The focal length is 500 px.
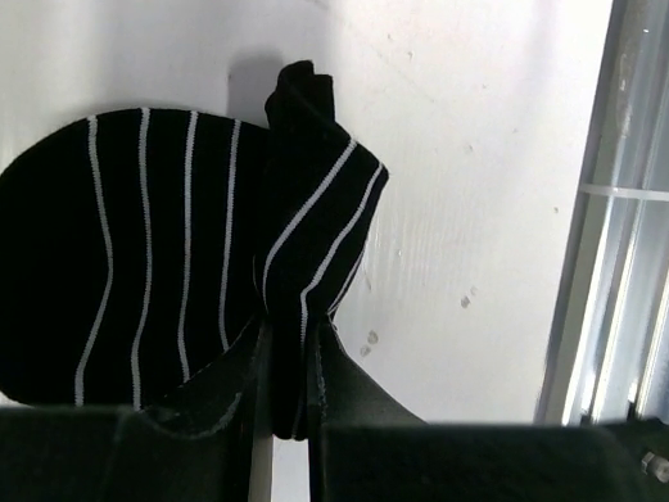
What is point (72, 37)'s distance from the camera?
0.400ft

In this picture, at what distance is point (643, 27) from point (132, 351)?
21.4 centimetres

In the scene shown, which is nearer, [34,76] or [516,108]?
[34,76]

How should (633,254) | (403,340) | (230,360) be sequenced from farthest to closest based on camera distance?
(633,254)
(403,340)
(230,360)

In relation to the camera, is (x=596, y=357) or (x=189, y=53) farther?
(x=596, y=357)

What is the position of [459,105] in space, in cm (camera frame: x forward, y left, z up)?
(17.0, -4.1, 4.8)

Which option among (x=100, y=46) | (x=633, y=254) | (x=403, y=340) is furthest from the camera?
(x=633, y=254)

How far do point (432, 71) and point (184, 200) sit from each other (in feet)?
0.293

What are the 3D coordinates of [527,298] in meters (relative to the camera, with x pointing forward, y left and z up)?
(0.199, -0.075, -0.019)

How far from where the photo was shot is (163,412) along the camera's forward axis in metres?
0.072

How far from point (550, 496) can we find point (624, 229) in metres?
0.210

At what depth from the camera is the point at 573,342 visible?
213 millimetres

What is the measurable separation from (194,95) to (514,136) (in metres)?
0.112

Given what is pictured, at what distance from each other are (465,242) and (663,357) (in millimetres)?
130

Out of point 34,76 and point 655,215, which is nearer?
point 34,76

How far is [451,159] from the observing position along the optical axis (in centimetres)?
17.3

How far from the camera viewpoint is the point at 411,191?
0.554 feet

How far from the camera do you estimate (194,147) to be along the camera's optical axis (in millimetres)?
133

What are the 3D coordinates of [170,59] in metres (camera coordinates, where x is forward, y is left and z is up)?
(0.132, 0.043, 0.051)

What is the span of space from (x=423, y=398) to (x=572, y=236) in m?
0.087

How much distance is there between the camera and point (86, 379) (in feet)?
0.433

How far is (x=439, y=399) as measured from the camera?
19.1 centimetres

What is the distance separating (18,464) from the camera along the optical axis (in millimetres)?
31
